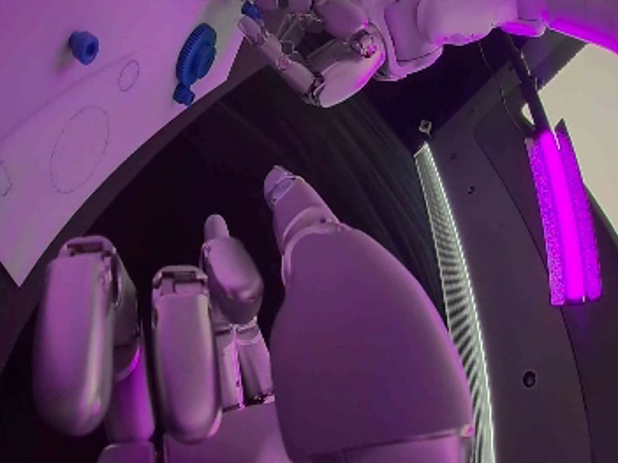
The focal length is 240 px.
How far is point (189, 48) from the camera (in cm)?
19.5
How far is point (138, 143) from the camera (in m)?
0.226
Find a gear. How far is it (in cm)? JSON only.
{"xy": [196, 53], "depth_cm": 20.7}
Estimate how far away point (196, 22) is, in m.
0.184
